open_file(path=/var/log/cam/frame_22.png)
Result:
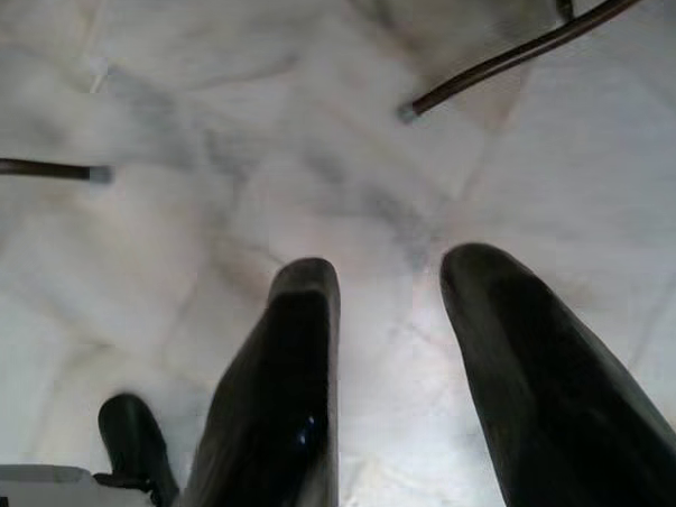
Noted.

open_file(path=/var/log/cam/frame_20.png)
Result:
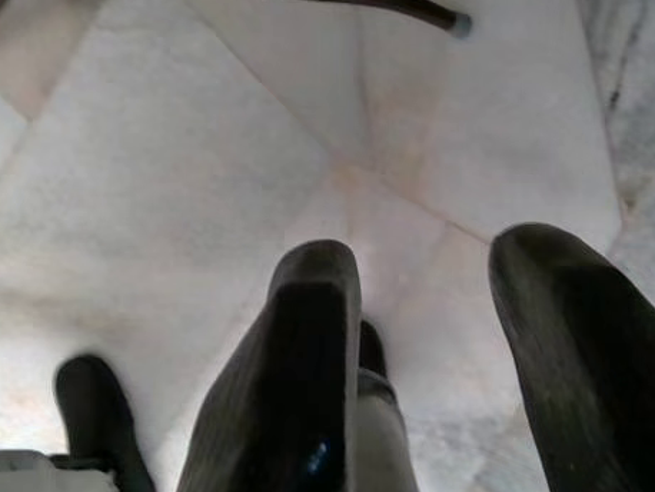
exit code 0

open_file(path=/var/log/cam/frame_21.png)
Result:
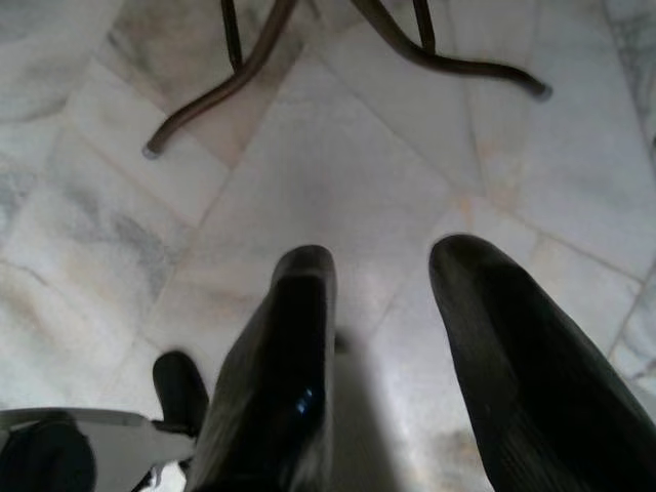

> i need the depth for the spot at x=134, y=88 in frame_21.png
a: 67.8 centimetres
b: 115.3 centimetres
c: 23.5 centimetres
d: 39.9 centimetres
a: 67.8 centimetres
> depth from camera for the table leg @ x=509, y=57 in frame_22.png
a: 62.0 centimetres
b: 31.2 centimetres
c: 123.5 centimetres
a: 62.0 centimetres
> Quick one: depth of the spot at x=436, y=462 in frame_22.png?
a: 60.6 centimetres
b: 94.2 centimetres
a: 60.6 centimetres
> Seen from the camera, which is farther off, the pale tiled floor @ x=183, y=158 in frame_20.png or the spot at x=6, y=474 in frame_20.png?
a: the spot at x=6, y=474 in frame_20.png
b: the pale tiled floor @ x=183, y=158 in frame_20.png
b: the pale tiled floor @ x=183, y=158 in frame_20.png
